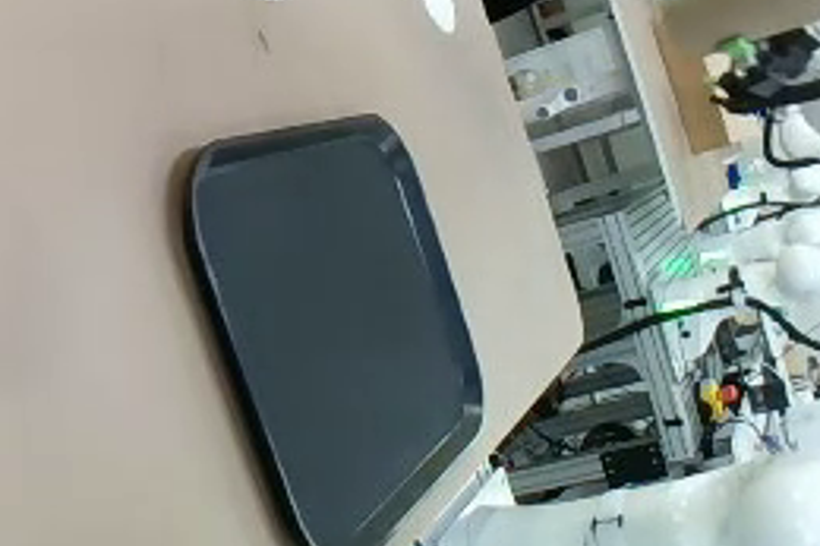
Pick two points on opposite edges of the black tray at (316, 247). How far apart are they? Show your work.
True span ~ 26.3 cm
Edges: (277, 133), (403, 513)
Span in pixels = sqrt((403 - 277)**2 + (513 - 133)**2) = 400 px
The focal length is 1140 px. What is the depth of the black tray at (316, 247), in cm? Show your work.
Distance from the camera = focal length * true span / span in pixels = 1140 * 26.3 / 400 = 75.0 cm
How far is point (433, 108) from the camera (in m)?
1.003
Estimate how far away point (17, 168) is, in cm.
49.4
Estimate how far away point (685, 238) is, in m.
2.714
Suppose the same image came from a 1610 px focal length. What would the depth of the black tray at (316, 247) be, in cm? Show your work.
Distance from the camera = focal length * true span / span in pixels = 1610 * 26.3 / 400 = 105.9 cm
